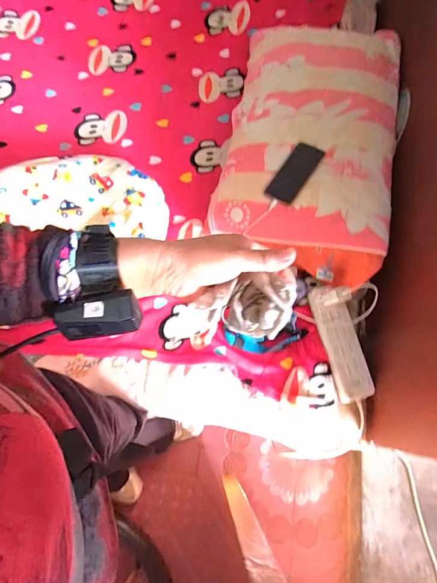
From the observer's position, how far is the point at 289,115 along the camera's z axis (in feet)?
2.888

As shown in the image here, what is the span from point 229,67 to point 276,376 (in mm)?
986

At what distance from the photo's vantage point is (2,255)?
28.6 centimetres

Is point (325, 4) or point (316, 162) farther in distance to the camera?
point (325, 4)

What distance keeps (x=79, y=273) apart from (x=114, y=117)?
947mm

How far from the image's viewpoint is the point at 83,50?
3.774ft

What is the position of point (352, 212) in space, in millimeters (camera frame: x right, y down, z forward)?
(307, -182, 797)

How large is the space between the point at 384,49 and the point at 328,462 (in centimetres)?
120.8

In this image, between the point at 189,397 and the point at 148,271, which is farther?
the point at 189,397

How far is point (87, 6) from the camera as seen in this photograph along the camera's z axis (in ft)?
3.913

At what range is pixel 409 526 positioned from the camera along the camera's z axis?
995 millimetres

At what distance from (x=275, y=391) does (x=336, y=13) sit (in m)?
1.278

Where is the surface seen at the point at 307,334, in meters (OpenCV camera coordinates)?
(0.210, 0.102, 0.824)

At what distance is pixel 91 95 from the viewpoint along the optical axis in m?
1.092

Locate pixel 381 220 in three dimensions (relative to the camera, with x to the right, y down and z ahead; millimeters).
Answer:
(377, -163, 801)

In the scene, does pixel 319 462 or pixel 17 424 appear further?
pixel 319 462

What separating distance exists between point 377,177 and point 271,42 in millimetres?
527

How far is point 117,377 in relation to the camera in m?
0.809

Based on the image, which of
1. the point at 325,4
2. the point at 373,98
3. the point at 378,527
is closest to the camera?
the point at 373,98

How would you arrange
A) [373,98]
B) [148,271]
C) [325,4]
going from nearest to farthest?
[148,271]
[373,98]
[325,4]

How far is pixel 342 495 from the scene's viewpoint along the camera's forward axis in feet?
3.408

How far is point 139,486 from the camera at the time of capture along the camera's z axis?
1.026m

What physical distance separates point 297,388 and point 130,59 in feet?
3.790
